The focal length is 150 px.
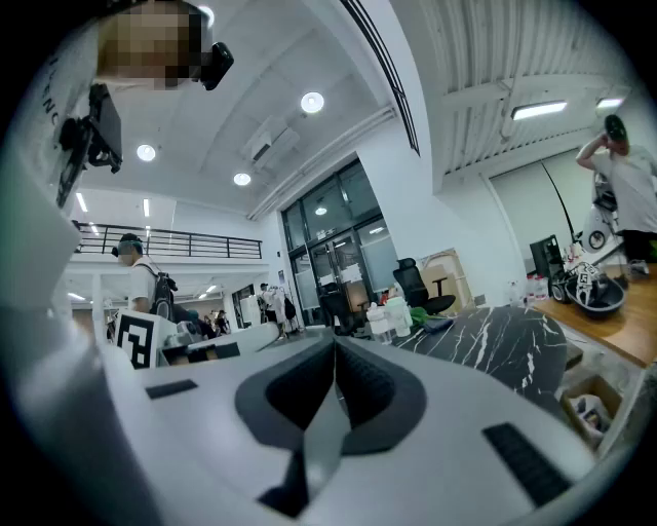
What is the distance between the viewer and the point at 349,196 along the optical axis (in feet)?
14.070

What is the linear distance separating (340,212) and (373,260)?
1.740 meters

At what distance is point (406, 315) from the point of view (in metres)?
0.687

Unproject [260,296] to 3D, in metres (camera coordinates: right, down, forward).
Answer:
(-2.181, 1.046, 4.372)

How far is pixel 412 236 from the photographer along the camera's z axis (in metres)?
3.048

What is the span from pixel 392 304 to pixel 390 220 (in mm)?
3007

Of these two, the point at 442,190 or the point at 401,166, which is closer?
the point at 442,190

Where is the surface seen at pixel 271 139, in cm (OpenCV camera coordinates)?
(-163.3, -327.7, 336.1)

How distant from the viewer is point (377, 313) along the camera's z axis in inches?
26.92

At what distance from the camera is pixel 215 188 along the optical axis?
13.757ft

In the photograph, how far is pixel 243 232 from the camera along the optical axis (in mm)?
5042

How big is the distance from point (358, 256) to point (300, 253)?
6.645ft

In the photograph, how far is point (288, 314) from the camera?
173.52 inches

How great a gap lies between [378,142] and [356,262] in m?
3.254

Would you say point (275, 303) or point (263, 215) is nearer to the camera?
point (275, 303)

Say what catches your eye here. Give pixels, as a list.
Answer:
- marble table [502,345]

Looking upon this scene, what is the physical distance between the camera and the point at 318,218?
15.975ft

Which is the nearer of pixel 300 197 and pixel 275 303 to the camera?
pixel 275 303
